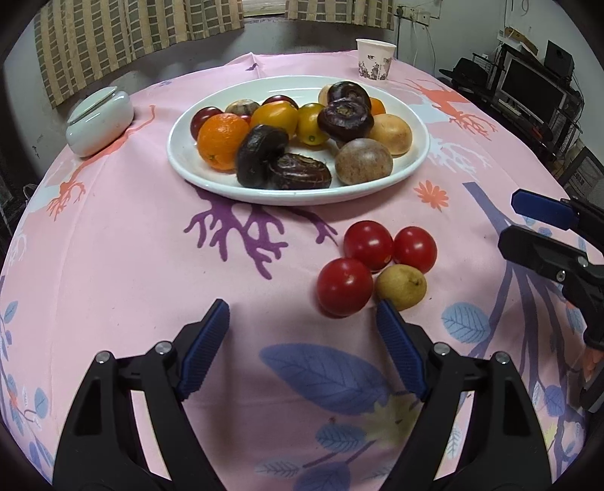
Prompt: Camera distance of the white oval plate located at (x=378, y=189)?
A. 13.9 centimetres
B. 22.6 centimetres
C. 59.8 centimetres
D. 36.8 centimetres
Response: A. 13.9 centimetres

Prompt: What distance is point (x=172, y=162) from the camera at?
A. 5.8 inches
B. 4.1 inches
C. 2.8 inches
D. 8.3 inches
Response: A. 5.8 inches

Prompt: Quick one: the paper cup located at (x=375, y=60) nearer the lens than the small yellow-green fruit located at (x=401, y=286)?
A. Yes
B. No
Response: B. No

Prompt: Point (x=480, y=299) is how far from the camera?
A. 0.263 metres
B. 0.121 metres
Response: B. 0.121 metres

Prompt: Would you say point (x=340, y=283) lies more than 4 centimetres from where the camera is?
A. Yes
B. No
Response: A. Yes

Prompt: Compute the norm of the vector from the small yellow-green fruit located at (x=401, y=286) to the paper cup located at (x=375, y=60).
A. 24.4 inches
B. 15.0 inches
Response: B. 15.0 inches

